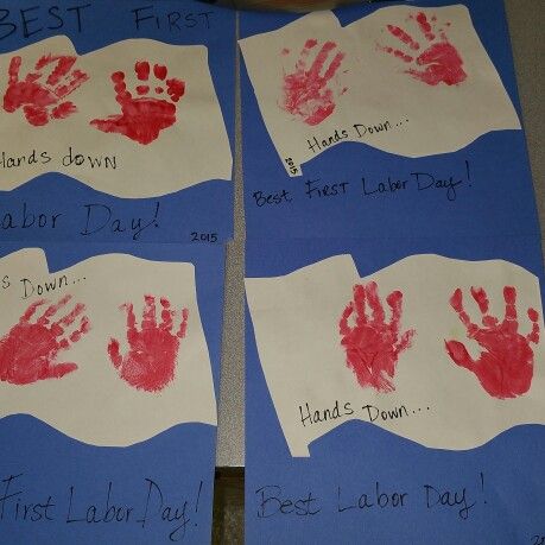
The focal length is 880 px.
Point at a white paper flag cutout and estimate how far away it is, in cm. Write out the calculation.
Position in the image: (378, 83)
Opposite edges: (252, 83), (501, 83)
Span in the image = 501 - 252 = 249 px
Real span: about 21.3 cm
Distance = focal length * real span / span in the image = 880 * 21.3 / 249 = 75.3 cm
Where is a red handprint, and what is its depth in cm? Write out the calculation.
Position in the image: (496, 346)
Opposite edges: (474, 287), (515, 397)
Span in the image = sqrt((515 - 474)^2 + (397 - 287)^2) = 117 px
Real span: about 9.0 cm
Distance = focal length * real span / span in the image = 880 * 9.0 / 117 = 67.7 cm
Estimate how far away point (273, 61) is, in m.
0.76
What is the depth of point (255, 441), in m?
0.67
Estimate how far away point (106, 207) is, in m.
0.72
